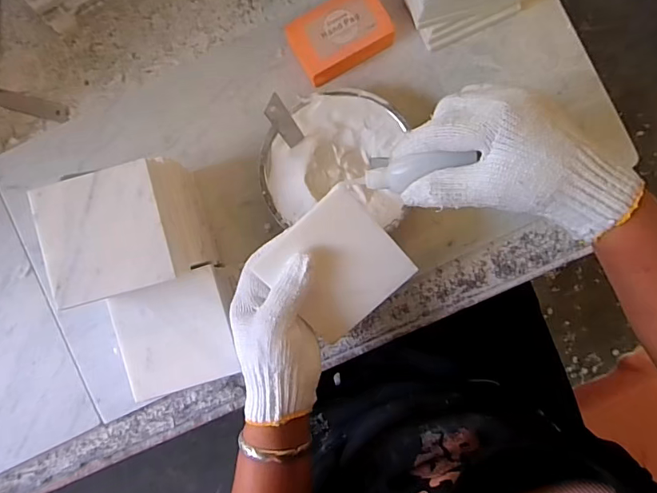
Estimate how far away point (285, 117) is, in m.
0.40
